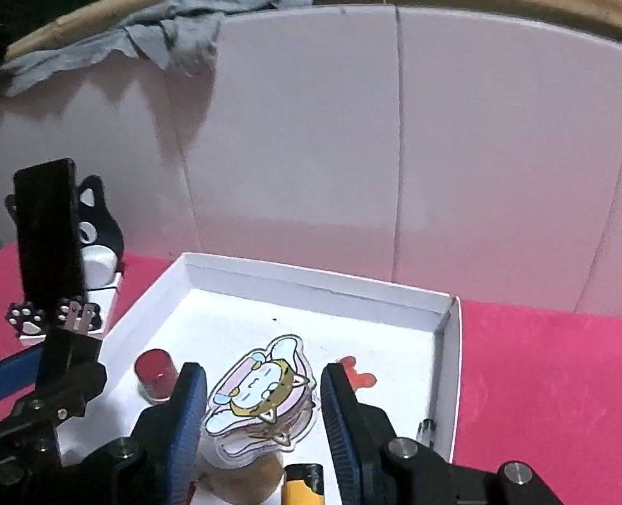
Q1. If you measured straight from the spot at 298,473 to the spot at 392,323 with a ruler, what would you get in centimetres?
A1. 15.5

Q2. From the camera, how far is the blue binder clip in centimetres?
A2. not in view

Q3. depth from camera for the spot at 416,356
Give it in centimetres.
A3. 29.5

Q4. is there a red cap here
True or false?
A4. true

